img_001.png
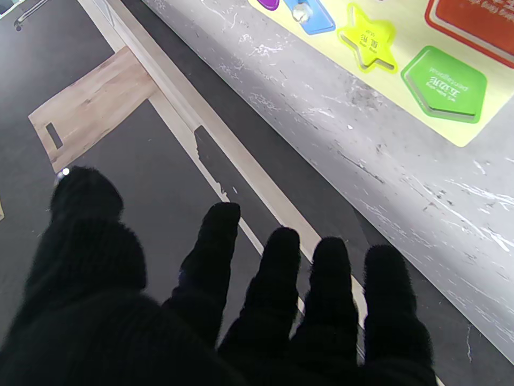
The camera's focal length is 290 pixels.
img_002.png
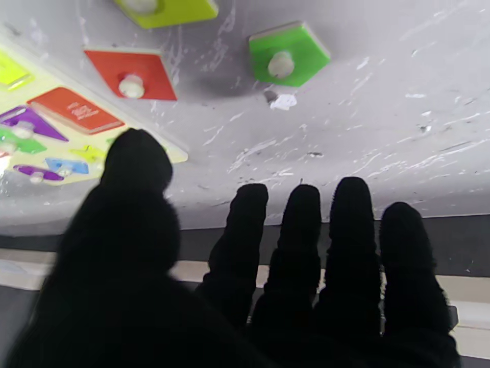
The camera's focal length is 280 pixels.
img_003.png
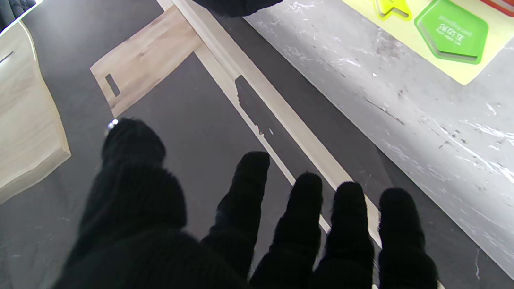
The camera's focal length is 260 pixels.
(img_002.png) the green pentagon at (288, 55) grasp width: 3.9 cm
